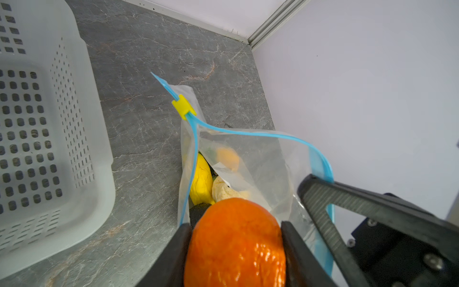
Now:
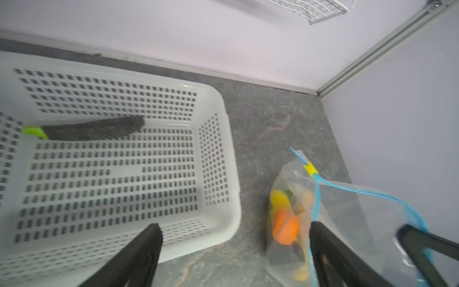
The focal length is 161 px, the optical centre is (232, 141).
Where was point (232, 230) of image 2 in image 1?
[97, 222]
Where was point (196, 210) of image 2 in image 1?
[60, 197]
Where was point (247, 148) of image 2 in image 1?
[153, 103]
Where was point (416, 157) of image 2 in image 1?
[327, 106]
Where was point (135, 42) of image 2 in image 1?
out of view
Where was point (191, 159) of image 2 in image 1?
[40, 121]
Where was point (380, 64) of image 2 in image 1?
[306, 8]
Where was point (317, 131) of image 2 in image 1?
[246, 83]
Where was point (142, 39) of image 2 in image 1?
out of view
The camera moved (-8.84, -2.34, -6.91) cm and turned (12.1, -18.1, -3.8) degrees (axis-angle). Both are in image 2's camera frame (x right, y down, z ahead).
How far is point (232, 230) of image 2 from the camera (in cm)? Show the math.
Same point in image 1: (97, 222)
Lens distortion: small, but non-square pixels can throw off triangulation
Estimated depth: about 24.8 cm
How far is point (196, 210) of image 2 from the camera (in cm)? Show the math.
Same point in image 1: (60, 197)
Lens distortion: small
Corrected for the turn = (60, 197) rotated by (-12.1, 18.1, 3.8) degrees = (132, 211)
Shift in x = 132 - 196 = -64 px
Pixels from centre = 132 - 232 = -100 px
Depth = (focal length * move right - pixels from centre * move ahead) / shift = (161 * (-8.84) - (-100) * (-6.91)) / (-64) = (-1423.24 - 691) / (-64) = -2114.24 / (-64) = 33.0 cm
